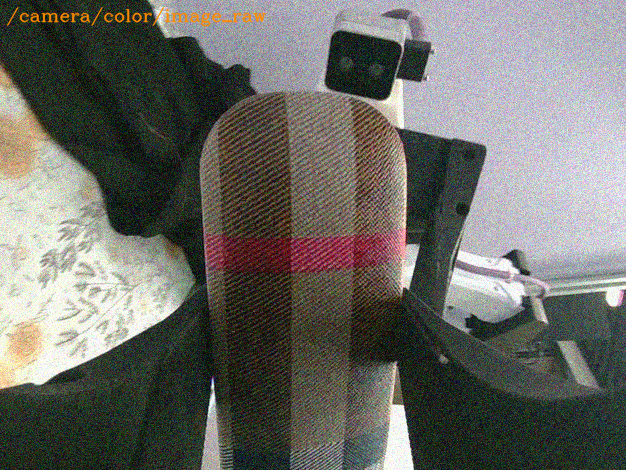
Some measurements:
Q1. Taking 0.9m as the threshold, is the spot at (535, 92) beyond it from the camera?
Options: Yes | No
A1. No

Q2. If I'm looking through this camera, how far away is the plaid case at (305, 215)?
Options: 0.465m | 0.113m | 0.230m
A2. 0.113m

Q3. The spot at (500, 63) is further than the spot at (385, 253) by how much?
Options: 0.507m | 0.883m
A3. 0.507m

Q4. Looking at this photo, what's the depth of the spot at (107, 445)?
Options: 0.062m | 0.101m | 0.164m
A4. 0.062m

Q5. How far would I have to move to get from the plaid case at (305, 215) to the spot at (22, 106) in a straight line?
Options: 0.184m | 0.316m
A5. 0.316m

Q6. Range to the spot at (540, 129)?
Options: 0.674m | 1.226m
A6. 0.674m

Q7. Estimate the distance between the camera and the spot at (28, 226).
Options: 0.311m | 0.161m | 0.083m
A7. 0.311m

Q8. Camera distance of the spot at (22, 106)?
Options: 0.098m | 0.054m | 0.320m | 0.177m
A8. 0.320m

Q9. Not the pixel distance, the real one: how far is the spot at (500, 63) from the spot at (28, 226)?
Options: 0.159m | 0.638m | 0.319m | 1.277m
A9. 0.638m

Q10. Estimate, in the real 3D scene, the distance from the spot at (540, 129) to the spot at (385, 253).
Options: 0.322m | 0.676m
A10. 0.676m

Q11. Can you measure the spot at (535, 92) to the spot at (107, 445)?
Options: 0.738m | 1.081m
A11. 0.738m

